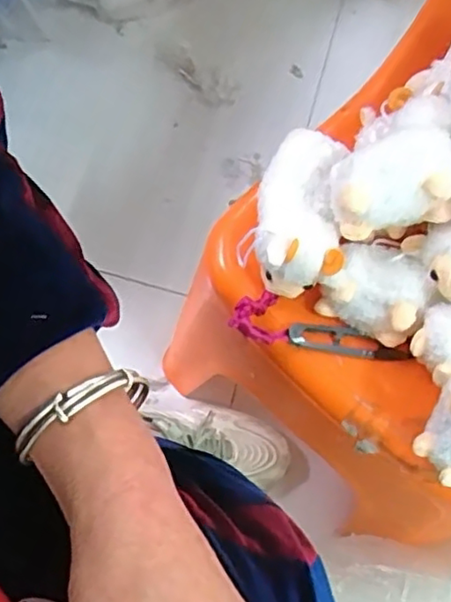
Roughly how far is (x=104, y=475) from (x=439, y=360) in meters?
0.276

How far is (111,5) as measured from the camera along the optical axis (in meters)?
0.924

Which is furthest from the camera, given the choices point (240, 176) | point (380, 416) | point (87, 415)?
point (240, 176)

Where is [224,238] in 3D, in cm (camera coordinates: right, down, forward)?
(-0.2, -5.1, 53.8)

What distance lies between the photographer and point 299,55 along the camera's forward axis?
3.171 feet

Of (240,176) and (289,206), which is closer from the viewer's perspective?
(289,206)

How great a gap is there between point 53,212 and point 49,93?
71.1 cm

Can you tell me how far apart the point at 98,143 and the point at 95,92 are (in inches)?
3.04

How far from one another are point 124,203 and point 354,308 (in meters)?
0.533

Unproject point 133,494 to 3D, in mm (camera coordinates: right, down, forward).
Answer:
(-37, 77, 246)

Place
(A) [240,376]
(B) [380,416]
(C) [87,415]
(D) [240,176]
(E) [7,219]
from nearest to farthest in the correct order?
(C) [87,415] < (E) [7,219] < (B) [380,416] < (A) [240,376] < (D) [240,176]

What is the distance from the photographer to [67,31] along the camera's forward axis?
96.5 centimetres

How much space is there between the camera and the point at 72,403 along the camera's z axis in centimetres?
26.3

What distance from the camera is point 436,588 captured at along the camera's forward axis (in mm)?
542

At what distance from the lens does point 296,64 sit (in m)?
0.971

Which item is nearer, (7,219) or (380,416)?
(7,219)

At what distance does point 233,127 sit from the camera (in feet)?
3.088

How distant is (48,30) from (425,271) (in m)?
0.750

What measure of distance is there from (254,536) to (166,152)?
2.322ft

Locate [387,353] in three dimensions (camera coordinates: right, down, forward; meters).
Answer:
(0.126, 0.042, 0.500)

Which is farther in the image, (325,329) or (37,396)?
(325,329)

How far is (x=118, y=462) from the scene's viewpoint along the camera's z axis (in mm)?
253

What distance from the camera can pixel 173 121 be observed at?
3.117ft
